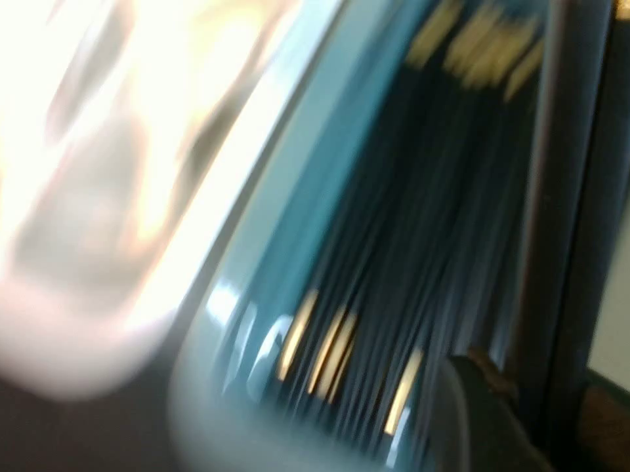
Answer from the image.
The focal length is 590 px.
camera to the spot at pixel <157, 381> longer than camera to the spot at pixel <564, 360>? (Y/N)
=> Y
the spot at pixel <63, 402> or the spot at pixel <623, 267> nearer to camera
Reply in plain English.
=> Between the spot at pixel <63, 402> and the spot at pixel <623, 267>, the one that comes first in depth is the spot at pixel <63, 402>.
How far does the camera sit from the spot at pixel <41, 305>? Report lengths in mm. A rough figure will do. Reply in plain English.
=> From the lens, the spot at pixel <41, 305> is about 281 millimetres away.
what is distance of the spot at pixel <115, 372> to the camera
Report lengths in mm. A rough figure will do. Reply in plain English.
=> The camera is separated from the spot at pixel <115, 372> by 286 millimetres.
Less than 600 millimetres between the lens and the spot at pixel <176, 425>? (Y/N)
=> Y
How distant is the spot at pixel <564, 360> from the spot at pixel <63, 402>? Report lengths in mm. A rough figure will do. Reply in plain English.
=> The 3D distance between the spot at pixel <63, 402> and the spot at pixel <564, 360> comes to 253 millimetres.
